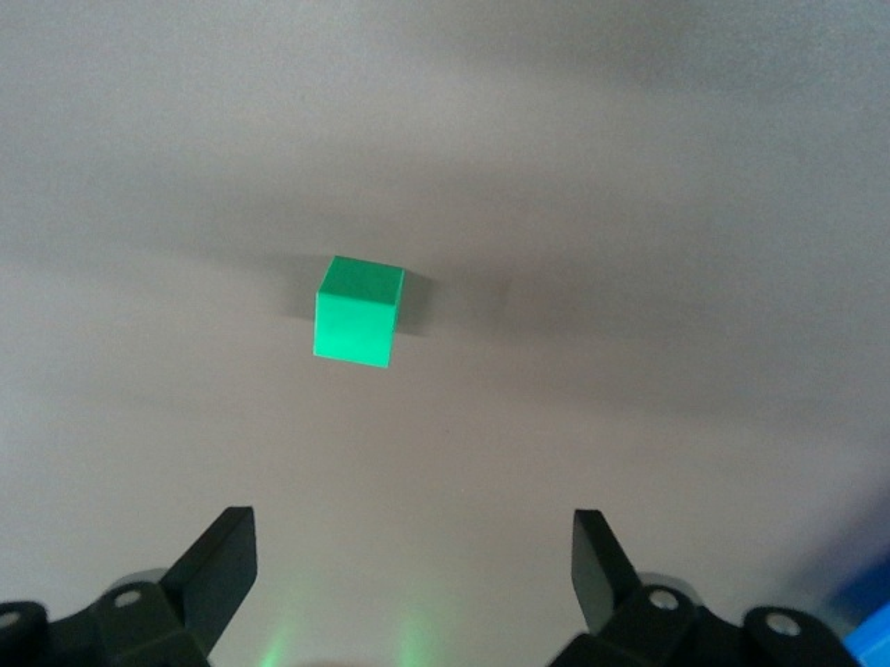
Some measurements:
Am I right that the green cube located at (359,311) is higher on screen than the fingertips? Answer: yes
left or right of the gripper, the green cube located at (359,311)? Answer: left
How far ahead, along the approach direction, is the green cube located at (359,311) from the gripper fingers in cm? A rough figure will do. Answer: around 8 centimeters
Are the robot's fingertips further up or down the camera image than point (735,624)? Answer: up
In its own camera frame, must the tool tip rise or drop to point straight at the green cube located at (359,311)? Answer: up
